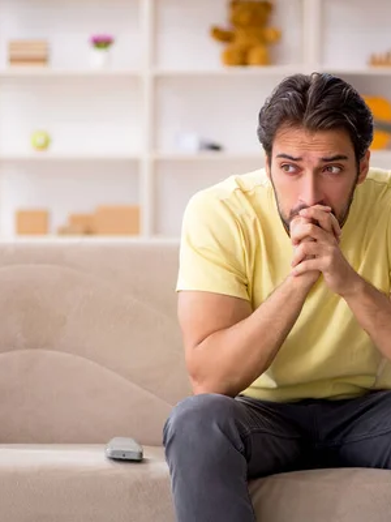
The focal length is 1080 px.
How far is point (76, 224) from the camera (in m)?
5.484
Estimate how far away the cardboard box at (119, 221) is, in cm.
541.4
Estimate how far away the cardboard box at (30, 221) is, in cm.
549.2
